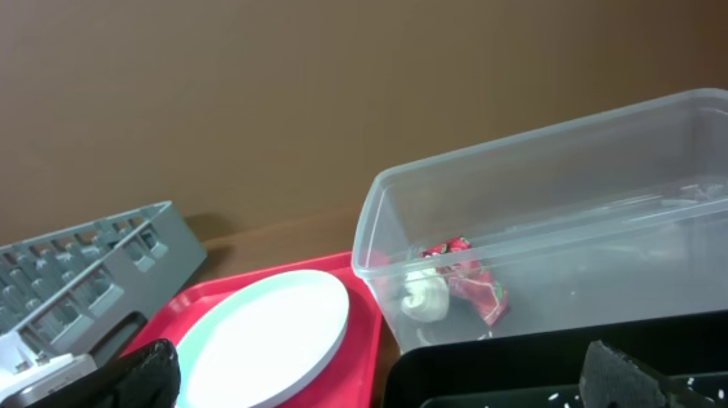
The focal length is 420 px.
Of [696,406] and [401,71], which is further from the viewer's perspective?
[401,71]

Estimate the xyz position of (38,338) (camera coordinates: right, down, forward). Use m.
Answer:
(-0.316, 0.131, 0.415)

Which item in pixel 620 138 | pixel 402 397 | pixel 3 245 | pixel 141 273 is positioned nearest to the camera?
pixel 402 397

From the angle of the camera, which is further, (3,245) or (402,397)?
(3,245)

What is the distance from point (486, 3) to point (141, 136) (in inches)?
20.78

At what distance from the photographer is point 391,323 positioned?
1.032 ft

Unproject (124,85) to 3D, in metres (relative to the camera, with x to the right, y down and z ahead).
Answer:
(-0.345, -0.171, 0.616)

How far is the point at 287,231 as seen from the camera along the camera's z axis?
0.647 meters

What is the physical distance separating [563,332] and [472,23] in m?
0.393

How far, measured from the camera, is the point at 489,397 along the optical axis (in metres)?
0.279

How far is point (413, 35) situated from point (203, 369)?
0.446 m

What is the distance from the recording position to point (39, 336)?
1.366 feet

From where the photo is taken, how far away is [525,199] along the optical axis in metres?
0.423

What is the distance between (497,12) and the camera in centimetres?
49.7

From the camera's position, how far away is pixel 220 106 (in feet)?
1.996

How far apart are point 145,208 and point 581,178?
1.962 ft

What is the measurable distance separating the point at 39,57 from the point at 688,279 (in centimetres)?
80.3

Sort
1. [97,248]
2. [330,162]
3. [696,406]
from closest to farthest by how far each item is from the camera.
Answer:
[696,406] → [330,162] → [97,248]

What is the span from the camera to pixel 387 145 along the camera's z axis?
0.596 m

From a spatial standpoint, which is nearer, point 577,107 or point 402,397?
point 402,397

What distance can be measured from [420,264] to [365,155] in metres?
0.353

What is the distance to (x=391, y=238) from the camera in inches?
15.44

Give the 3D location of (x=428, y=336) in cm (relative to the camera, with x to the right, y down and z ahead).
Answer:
(4.8, 9.9, 30.9)
